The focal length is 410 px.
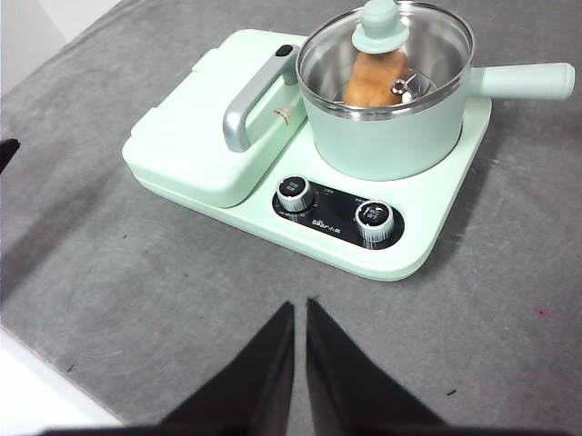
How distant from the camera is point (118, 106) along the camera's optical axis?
674mm

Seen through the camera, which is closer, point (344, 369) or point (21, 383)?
point (344, 369)

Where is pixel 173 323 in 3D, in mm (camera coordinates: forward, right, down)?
(422, -128, 110)

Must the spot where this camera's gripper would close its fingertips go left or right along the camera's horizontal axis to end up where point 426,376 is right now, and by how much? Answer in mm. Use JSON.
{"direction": "right", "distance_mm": 105}

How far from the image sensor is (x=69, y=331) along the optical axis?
0.44 metres

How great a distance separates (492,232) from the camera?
40.6 centimetres

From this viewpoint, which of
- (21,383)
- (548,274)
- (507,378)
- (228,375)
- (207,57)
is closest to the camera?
(228,375)

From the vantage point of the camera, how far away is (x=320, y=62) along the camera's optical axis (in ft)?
1.32

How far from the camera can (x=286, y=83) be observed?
17.67 inches

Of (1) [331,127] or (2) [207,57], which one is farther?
(2) [207,57]

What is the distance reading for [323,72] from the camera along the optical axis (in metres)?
0.40

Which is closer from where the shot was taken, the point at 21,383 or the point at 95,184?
the point at 21,383

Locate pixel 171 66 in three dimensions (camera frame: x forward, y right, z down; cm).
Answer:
(71.3, -21.9, -26.0)

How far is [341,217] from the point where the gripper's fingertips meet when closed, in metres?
0.27

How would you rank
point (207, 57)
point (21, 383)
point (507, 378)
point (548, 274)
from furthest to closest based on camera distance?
point (207, 57) → point (21, 383) → point (548, 274) → point (507, 378)

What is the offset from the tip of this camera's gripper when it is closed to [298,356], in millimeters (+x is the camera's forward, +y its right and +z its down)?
(251, -1, 98)

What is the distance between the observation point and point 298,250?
1.300 ft

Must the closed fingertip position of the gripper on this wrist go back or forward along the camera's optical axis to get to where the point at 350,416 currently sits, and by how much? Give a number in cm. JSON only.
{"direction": "back", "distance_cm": 5.5}

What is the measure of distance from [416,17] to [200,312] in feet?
1.18

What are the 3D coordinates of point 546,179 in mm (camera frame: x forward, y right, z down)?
(428, 258, -39)

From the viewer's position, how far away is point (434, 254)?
40.6cm

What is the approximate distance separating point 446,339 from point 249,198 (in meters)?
0.23

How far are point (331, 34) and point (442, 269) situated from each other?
0.25 meters

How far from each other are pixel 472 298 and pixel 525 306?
0.04m

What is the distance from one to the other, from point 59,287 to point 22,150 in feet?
1.01

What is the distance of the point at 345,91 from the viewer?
0.38m

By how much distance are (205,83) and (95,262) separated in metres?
0.25
